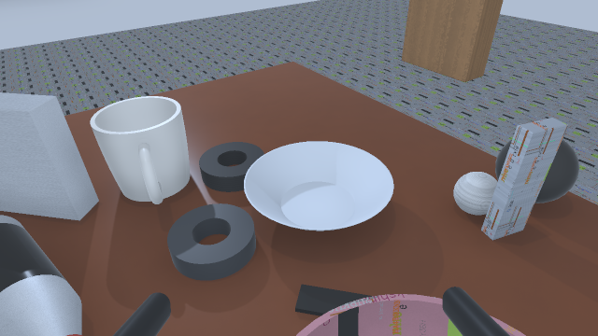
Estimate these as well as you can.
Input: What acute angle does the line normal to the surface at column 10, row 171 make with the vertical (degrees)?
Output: 90
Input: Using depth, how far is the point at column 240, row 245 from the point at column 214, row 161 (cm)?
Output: 13.0
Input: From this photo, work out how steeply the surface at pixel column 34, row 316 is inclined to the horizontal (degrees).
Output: 22
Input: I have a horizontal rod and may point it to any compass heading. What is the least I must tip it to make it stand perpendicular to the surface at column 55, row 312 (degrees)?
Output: 52
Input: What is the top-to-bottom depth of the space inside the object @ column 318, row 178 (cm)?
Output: 3.0
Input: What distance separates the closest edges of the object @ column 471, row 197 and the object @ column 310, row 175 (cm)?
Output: 6.0
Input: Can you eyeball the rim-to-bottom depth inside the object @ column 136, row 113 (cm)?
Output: 7.2
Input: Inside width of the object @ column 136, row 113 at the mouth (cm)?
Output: 7.4
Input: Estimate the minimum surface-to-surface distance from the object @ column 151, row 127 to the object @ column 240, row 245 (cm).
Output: 2.3
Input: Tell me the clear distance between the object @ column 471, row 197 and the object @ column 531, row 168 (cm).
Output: 0.6
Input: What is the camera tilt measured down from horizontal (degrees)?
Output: 34
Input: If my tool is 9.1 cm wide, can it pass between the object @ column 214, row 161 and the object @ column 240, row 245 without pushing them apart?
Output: No.
